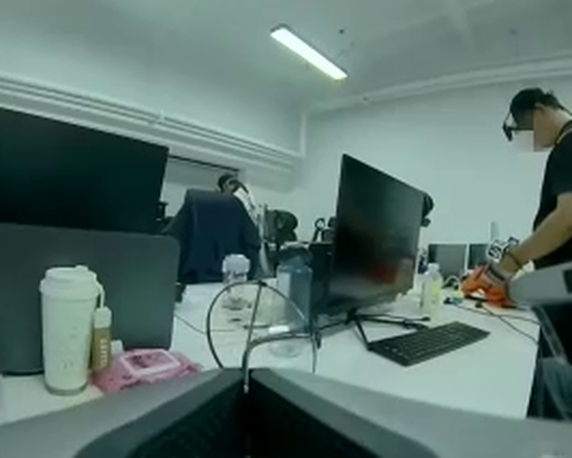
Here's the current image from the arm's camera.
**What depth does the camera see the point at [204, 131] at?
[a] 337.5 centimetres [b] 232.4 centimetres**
[a] 337.5 centimetres

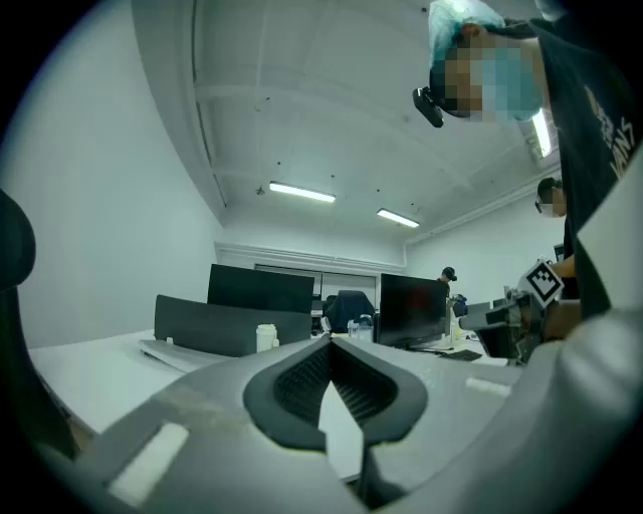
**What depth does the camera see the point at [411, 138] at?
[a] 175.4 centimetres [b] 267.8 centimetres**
[a] 175.4 centimetres

